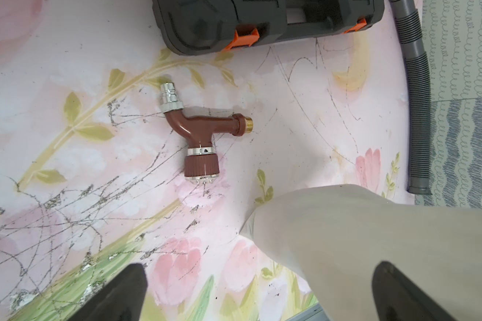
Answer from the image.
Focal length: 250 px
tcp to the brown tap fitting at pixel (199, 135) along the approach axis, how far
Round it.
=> 18 cm
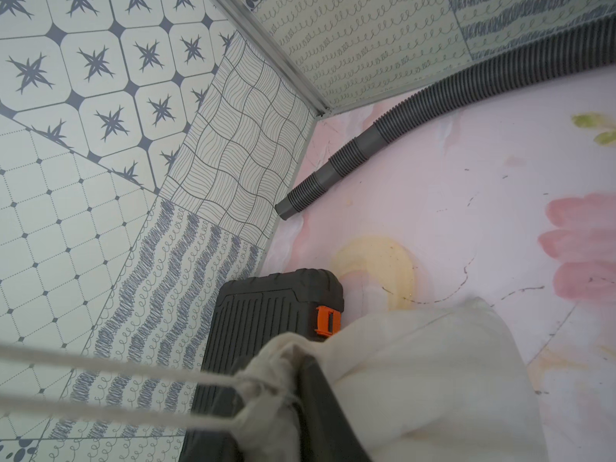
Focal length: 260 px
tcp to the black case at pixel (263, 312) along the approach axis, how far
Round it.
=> 26 cm
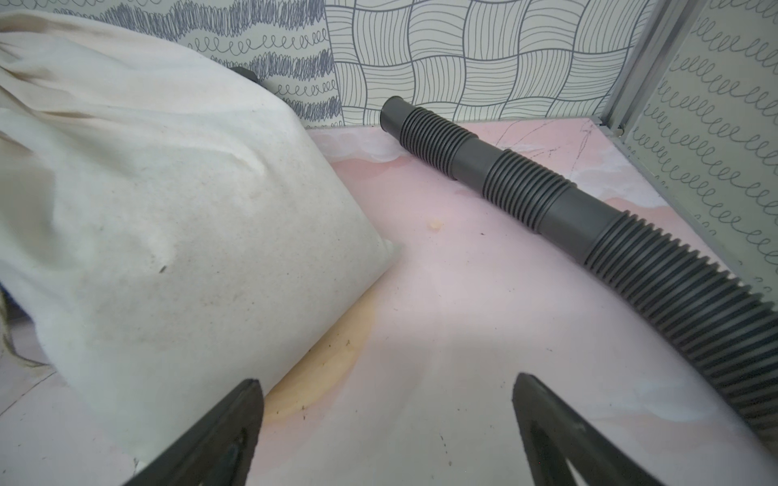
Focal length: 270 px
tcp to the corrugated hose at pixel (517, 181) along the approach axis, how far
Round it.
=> 16 cm
